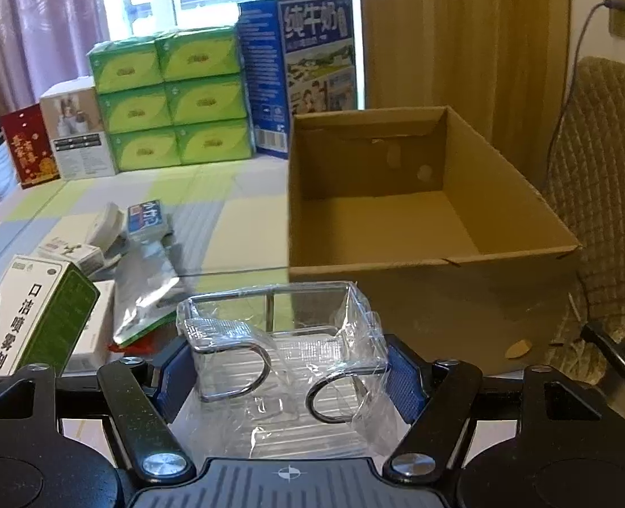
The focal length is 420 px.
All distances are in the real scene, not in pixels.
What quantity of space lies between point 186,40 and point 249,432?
2.117ft

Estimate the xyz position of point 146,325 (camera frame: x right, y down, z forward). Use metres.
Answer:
(-0.152, 0.067, 0.368)

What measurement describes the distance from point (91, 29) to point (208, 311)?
170.0 cm

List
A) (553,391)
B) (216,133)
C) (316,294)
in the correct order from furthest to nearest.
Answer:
(216,133), (316,294), (553,391)

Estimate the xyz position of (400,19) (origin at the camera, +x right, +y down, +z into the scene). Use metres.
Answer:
(0.178, -0.455, 0.727)

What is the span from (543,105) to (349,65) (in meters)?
0.480

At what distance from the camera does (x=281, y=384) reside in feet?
0.424

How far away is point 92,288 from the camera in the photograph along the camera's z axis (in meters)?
0.196

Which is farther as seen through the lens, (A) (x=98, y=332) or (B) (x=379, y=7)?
(B) (x=379, y=7)

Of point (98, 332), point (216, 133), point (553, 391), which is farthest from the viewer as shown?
point (216, 133)

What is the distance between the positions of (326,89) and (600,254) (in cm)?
61.3

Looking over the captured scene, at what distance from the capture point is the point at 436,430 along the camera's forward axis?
0.226 feet

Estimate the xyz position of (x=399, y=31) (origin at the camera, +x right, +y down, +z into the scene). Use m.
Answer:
(0.177, -0.434, 0.743)

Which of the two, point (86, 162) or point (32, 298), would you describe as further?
point (86, 162)

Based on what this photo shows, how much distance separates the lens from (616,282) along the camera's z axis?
633mm

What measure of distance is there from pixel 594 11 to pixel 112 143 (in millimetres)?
1016

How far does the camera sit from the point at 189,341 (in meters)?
0.124

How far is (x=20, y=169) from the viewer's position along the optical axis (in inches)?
27.51

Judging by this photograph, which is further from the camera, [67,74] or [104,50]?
[67,74]

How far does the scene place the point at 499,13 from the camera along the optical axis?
2.376ft

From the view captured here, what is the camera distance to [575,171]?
75.6 cm

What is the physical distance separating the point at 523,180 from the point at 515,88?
62.9 cm

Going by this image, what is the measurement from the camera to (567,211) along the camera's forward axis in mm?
793
